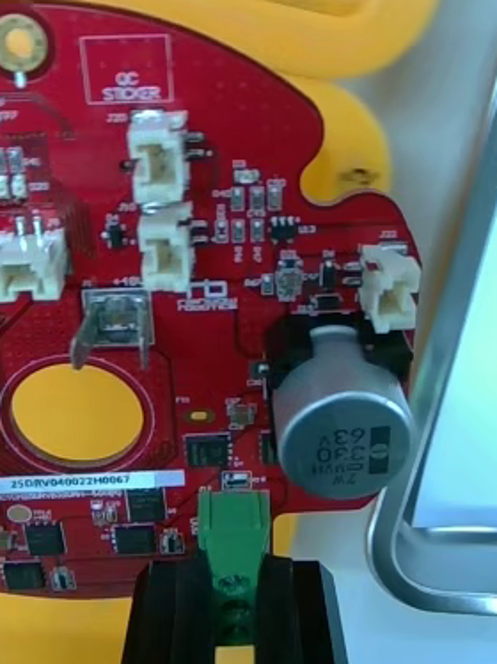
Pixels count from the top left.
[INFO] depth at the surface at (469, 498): 30.7 cm
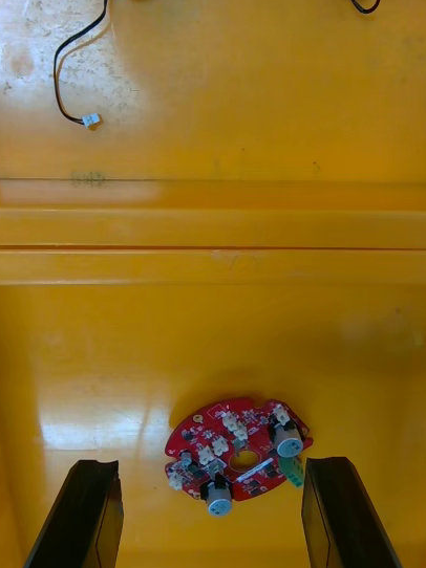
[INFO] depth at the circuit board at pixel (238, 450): 25.8 cm
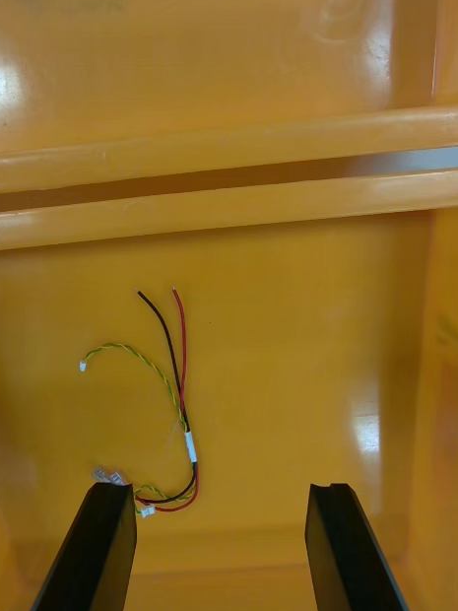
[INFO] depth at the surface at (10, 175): 15.0 cm
